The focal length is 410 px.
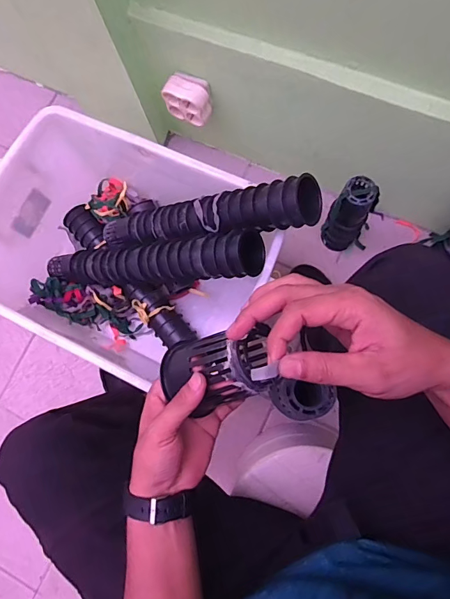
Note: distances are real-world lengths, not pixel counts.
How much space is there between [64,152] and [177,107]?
0.256m

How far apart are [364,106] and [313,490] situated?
2.365 feet

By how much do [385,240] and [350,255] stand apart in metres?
0.089

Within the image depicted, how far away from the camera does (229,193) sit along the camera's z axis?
0.696 metres

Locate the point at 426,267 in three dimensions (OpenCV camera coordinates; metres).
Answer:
(0.228, -0.037, 0.461)

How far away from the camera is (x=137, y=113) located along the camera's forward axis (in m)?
0.933

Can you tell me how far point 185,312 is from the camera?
96.9cm

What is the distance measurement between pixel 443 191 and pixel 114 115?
2.593ft

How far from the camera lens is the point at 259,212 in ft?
2.064

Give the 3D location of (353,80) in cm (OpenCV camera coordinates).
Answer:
(22.1, -37.7, 69.6)

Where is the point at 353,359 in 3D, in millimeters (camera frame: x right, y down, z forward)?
(88, 41, 279)

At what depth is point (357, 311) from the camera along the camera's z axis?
279 millimetres

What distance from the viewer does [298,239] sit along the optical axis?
3.273 ft

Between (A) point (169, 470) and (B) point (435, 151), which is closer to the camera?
(A) point (169, 470)

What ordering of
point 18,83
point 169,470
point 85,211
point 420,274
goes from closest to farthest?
point 169,470 → point 420,274 → point 85,211 → point 18,83

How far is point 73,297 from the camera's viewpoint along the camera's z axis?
91.0 centimetres

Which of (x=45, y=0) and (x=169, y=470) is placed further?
(x=45, y=0)

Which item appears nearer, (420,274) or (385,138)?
(420,274)

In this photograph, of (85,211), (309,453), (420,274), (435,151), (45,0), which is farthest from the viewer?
(85,211)

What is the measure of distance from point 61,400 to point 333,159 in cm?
83.3

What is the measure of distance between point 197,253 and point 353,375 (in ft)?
1.421

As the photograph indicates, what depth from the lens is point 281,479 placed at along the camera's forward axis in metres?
0.598

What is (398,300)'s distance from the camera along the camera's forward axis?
46.0 centimetres
